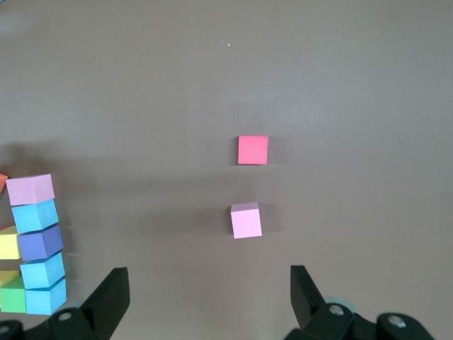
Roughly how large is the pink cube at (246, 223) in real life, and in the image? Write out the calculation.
True size ≈ 7.3 cm
Edge pixels: (244, 204), (248, 237)
Size in pixels = sqrt((248 - 244)^2 + (237 - 204)^2) = 33 px
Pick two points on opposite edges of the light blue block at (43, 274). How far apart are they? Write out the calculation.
True size ≈ 6.6 cm
Edge pixels: (40, 259), (47, 287)
Size in pixels = sqrt((47 - 40)^2 + (287 - 259)^2) = 29 px
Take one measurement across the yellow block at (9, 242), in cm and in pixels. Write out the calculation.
True size ≈ 7.3 cm
Edge pixels: (9, 227), (10, 259)
Size in pixels = sqrt((10 - 9)^2 + (259 - 227)^2) = 32 px
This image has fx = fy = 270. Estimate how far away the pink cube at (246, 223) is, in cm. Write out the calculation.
Depth = focal length * true size / size in pixels = 270 * 7.3 / 33 = 59.7 cm
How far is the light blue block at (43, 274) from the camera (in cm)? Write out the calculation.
Depth = focal length * true size / size in pixels = 270 * 6.6 / 29 = 61.4 cm
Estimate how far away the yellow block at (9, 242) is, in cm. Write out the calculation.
Depth = focal length * true size / size in pixels = 270 * 7.3 / 32 = 61.6 cm
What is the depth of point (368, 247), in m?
0.640
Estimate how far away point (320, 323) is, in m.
0.100
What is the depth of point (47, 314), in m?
0.642
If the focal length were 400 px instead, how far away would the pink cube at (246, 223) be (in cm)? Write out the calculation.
Depth = focal length * true size / size in pixels = 400 * 7.3 / 33 = 88.5 cm
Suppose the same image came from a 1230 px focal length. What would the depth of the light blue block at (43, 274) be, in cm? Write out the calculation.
Depth = focal length * true size / size in pixels = 1230 * 6.6 / 29 = 279.9 cm
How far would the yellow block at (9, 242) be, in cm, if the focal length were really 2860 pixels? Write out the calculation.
Depth = focal length * true size / size in pixels = 2860 * 7.3 / 32 = 652.4 cm
